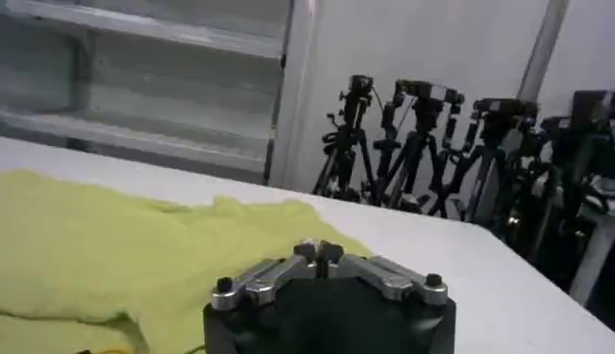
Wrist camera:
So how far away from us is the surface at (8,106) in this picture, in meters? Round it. I'd say 1.09m.
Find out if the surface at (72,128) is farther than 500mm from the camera Yes.
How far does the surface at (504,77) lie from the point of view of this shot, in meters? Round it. Around 1.51m.
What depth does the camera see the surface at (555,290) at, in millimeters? Roughly 395mm.
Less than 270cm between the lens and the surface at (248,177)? Yes.
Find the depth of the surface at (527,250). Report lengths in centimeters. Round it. Maybe 119cm.
